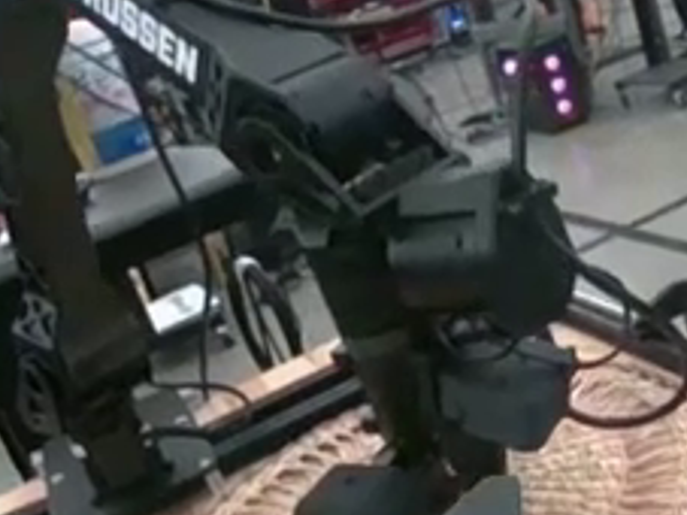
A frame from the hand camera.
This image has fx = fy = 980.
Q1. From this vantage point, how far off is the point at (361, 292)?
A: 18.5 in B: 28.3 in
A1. A

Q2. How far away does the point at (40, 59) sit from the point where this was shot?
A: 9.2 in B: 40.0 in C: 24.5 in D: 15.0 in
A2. C

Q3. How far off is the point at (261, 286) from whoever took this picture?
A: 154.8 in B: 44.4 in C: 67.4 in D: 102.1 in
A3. C

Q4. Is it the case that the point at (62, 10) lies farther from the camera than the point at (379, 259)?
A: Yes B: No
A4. A

